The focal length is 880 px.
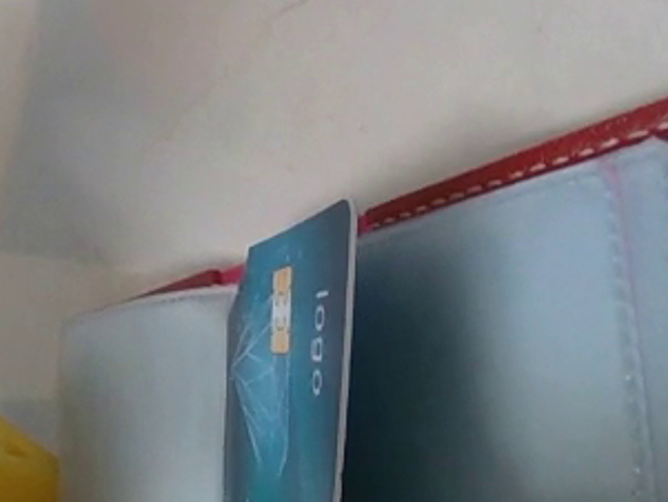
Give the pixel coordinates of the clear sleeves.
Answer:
[542,443]

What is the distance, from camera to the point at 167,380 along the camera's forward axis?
0.139 m

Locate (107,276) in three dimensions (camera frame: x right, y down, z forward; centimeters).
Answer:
(-5.0, 0.6, 19.1)

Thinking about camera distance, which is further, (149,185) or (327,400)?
(149,185)

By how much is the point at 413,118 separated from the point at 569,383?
1.86 inches

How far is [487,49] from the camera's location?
111 mm

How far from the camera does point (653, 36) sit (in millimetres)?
93

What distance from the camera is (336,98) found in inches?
5.29

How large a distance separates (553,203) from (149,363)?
7.9cm

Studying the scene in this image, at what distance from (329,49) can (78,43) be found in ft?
0.351

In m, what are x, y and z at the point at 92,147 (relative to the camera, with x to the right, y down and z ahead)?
(-0.057, -0.024, 0.206)

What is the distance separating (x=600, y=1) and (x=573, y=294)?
3.4cm

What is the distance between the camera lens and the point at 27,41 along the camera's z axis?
25.3cm

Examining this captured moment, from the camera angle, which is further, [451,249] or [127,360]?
[127,360]

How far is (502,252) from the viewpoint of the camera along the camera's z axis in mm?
97

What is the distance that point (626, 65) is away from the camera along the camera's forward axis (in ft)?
0.312

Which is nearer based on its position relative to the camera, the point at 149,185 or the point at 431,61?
the point at 431,61

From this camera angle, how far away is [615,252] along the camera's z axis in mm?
85
